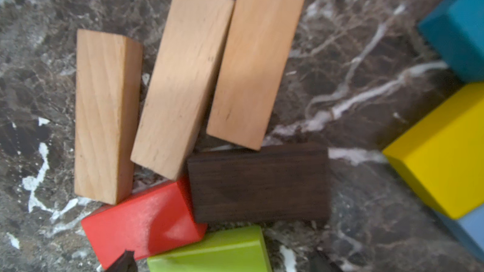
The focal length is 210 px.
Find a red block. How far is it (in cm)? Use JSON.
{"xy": [142, 222], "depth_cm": 10.2}
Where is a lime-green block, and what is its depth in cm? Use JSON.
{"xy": [212, 270], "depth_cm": 10.0}
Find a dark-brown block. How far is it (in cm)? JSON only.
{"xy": [260, 182], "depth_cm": 8.9}
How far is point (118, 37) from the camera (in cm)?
8.8
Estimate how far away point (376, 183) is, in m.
0.094
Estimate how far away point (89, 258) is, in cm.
13.3
